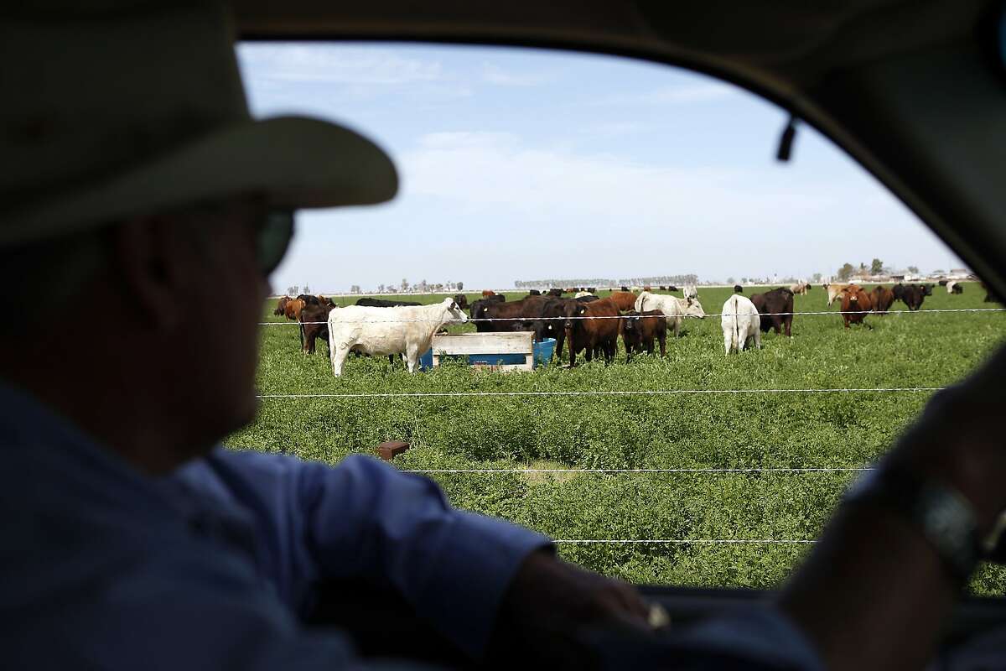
The distance of the sunglasses seen at x=273, y=238 from pixel x=7, y=397 is about 22.2 centimeters.
The depth of the wristwatch is 92.4 centimeters.
The camera is separated from the sunglasses by 103.7 centimeters.
Pixel x=7, y=397 lies at roughly 92.7 centimeters from the camera.
Looking through the camera, pixel x=124, y=85 is about 93.8 centimeters away.
Of pixel x=407, y=542 and pixel x=234, y=265, the shallower in depth is pixel x=234, y=265.
Measured in 3D, the distance from the wristwatch seen at x=926, y=513 to pixel x=124, y=85 is 60.0 centimeters.
